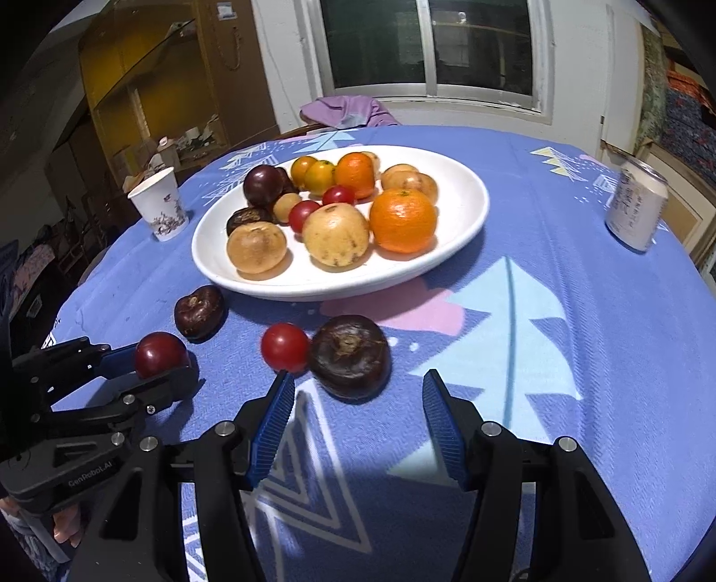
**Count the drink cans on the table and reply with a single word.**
One

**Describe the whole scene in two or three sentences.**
A table covered with a blue patterned cloth holds a white oval plate of oranges, potatoes, small tomatoes and other produce, with a few more items lying on the cloth in front of it. A paper cup stands to the left and a metal can to the right, while black gripper jaws reach in from the bottom and left. Behind the table are a window, a purple cloth and a wooden cabinet.

**Of the cherry tomato located at (285, 347) and point (341, 216), which sits deeper in the scene? Tell me briefly.**
Point (341, 216) is further.

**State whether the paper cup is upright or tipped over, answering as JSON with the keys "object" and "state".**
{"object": "paper cup", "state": "upright"}

